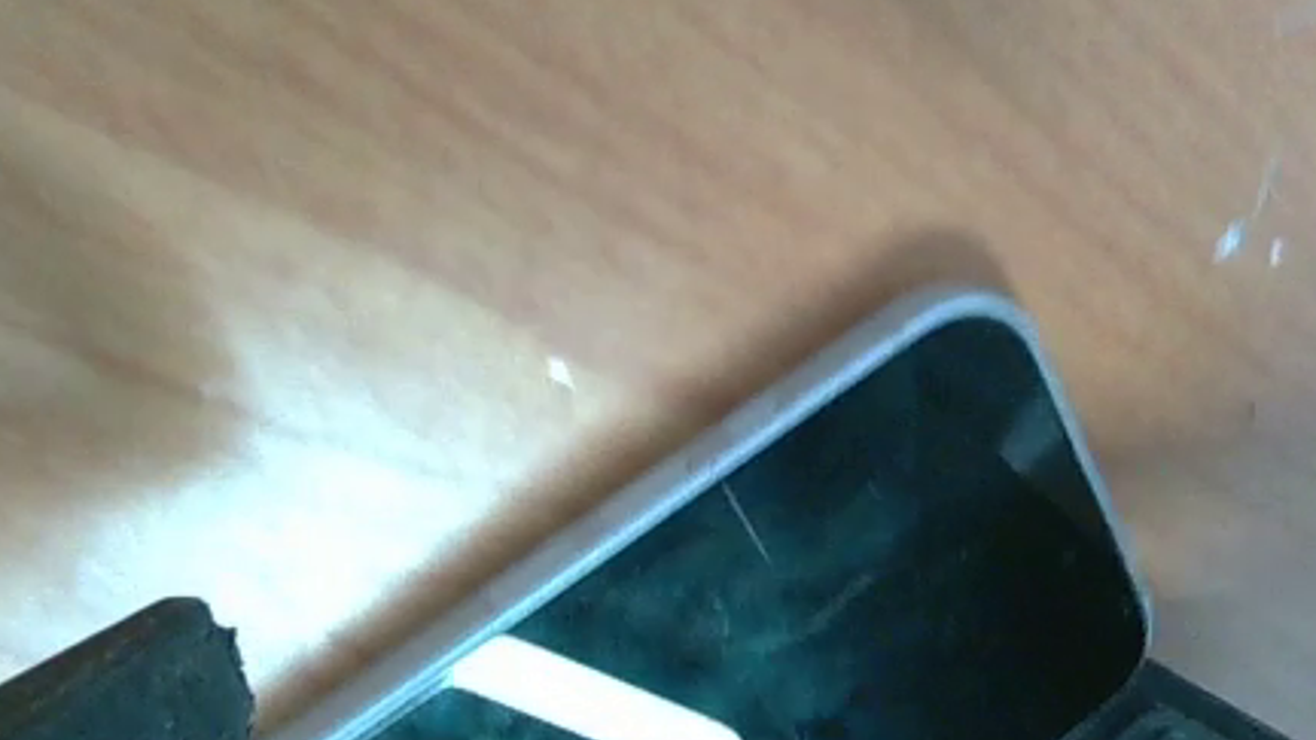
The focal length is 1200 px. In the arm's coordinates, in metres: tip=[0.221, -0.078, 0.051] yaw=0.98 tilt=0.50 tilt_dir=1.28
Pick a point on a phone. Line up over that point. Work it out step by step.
Phone: at (717, 717)
Going straight down, the gripper lands at: (619, 447)
Gap right in the image ≈ 0.008 m
Gap up in the image ≈ -0.034 m
Image right, in the arm's axes = (cos(yaw), sin(yaw)) = (cos(0.98), sin(0.98)) = (0.557, 0.830)
Image up, in the arm's axes = (-sin(yaw), cos(yaw)) = (-0.830, 0.557)
Move = gap right · image right + gap up · image up = 0.008 · (0.557, 0.830) + (-0.034) · (-0.830, 0.557) = (0.033, -0.012) m
New position = tip + move = (0.221, -0.078) + (0.033, -0.012) = (0.254, -0.090) m
Distance to move = √(0.033² + (-0.012)²) = 0.035 m
Lined up already (within 0.02 m)? 0.035 ≥ 0.02, so no
